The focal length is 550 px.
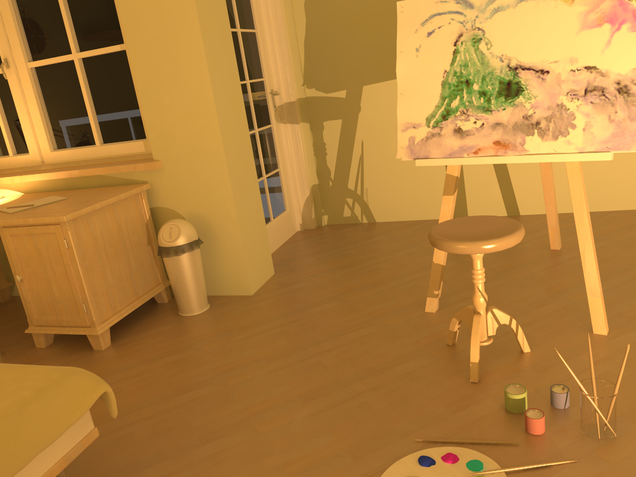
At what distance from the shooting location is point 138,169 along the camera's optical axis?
3.15m

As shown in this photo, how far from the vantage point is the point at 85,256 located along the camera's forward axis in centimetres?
274

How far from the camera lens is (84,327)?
2802mm

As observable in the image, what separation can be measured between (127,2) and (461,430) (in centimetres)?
262

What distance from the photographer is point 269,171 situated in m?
4.00

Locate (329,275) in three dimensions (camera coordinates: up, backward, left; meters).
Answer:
(-0.23, -3.36, -0.07)

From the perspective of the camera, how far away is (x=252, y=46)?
3.81 metres

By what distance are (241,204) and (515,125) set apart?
5.09ft

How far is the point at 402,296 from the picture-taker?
9.54ft

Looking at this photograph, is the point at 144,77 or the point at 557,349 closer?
the point at 557,349

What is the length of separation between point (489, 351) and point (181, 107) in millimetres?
1998

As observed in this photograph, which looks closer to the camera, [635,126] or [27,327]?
[635,126]

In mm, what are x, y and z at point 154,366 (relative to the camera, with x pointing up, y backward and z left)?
(-596, -2558, 760)

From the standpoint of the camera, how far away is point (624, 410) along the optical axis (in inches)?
70.7

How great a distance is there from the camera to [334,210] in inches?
174

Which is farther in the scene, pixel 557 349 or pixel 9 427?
pixel 557 349

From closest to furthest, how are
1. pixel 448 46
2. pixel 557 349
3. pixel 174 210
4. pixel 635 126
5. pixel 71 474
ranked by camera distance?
pixel 71 474, pixel 635 126, pixel 557 349, pixel 448 46, pixel 174 210

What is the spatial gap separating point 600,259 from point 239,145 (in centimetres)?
210

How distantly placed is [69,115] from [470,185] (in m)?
2.75

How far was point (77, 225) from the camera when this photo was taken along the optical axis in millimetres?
2705

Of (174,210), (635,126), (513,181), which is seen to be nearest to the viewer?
(635,126)

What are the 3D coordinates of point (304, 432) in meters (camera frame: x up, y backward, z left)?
(-0.68, -1.93, 0.05)

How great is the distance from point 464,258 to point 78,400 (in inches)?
92.1
